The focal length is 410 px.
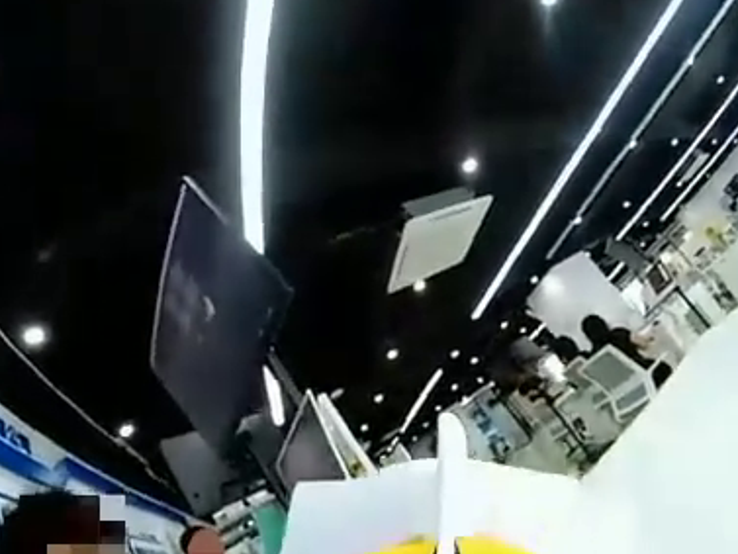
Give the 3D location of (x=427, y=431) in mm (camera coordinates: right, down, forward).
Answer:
(780, 2122, 5348)

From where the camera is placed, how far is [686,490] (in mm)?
227

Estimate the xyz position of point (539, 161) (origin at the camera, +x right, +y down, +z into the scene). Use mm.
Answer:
(1685, -1256, 3901)

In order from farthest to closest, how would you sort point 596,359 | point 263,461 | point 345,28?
point 596,359 → point 345,28 → point 263,461

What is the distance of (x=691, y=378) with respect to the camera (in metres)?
0.519

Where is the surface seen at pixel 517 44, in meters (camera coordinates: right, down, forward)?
(1.013, -1.844, 2.657)

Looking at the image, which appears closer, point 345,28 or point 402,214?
point 345,28

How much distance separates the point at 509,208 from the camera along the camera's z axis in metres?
4.280

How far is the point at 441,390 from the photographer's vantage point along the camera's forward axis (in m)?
5.508

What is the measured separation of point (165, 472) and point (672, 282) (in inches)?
225.28

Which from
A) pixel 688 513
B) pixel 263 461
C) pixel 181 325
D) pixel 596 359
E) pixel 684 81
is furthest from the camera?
pixel 684 81

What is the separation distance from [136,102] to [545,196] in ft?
13.462

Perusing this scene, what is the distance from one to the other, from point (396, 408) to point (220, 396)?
16.304ft

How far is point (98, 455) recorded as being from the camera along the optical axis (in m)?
3.059

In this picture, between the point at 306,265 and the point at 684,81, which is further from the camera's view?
the point at 684,81

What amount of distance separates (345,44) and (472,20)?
90.9 centimetres

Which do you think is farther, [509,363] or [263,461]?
[509,363]

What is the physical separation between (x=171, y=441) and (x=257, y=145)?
54.94 inches

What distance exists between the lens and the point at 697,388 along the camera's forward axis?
1.463ft

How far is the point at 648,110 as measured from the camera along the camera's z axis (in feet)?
13.345

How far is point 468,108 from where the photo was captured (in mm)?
2989

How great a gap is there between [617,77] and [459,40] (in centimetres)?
189.6

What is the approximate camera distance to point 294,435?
2.545 feet
